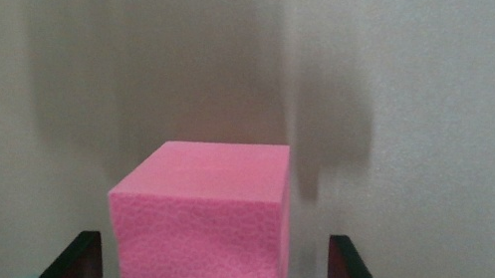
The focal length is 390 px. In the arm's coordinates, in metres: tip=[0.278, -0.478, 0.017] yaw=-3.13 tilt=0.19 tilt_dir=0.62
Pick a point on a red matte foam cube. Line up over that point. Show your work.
Red matte foam cube: pixel (202, 254)
Where the gripper would land: (215, 254)
Gap right in the picture ≈ 0.003 m
Gap up in the picture ≈ 0.022 m
Picture right, in the arm's axes = (cos(yaw), sin(yaw)) = (cos(-3.13), sin(-3.13)) = (-1.000, -0.012)
Picture up, in the arm's axes = (-sin(yaw), cos(yaw)) = (0.012, -1.000)
Move = gap right × picture right + gap up × picture up = 0.003 × (-1.000, -0.012) + 0.022 × (0.012, -1.000) = (-0.003, -0.022) m
Goal = tip + move = (0.278, -0.478) + (-0.003, -0.022) = (0.275, -0.500) m
Length of the move = √((-0.003)² + (-0.022)²) = 0.022 m
Already lined up (within 0.02 m)? 0.022 ≥ 0.02, so no
